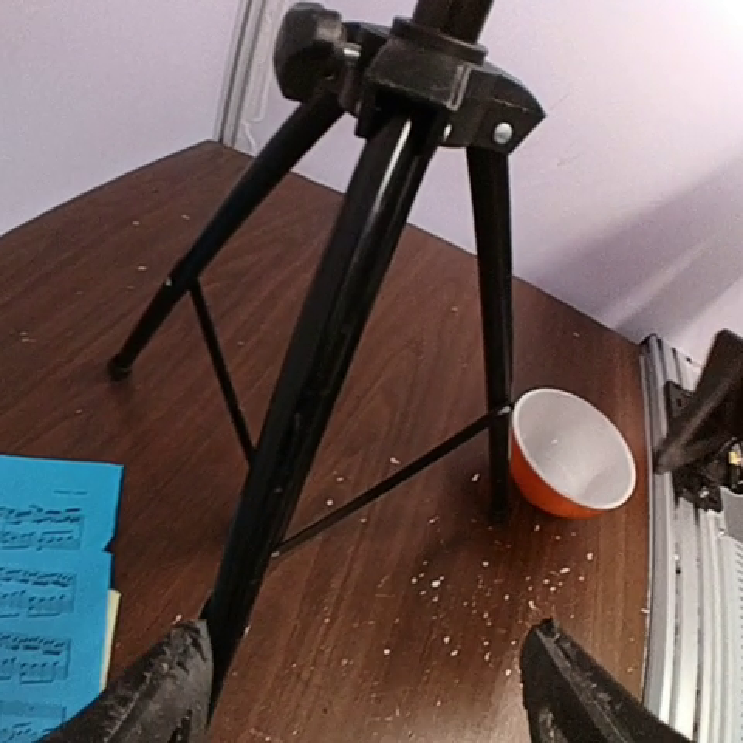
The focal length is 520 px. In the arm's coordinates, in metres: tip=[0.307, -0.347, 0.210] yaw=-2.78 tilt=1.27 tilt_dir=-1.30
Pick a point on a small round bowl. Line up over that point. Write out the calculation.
Small round bowl: at (571, 457)
Where the gripper would land: below the picture
Error right in the picture ≈ 0.229 m
Error up in the picture ≈ 0.234 m
Picture right, in the arm's axes = (cos(yaw), sin(yaw)) = (cos(-2.78), sin(-2.78)) = (-0.935, -0.354)
Picture up, in the arm's axes = (-sin(yaw), cos(yaw)) = (0.354, -0.935)
Move = error right * picture right + error up * picture up = 0.229 * (-0.935, -0.354) + 0.234 * (0.354, -0.935) = (-0.131, -0.300) m
New position = tip + move = (0.307, -0.347) + (-0.131, -0.300) = (0.176, -0.647) m
Length of the move = sqrt((-0.131)^2 + (-0.300)^2) = 0.327 m
Lined up before the move (within 0.02 m)? 0.327 >= 0.02, so no
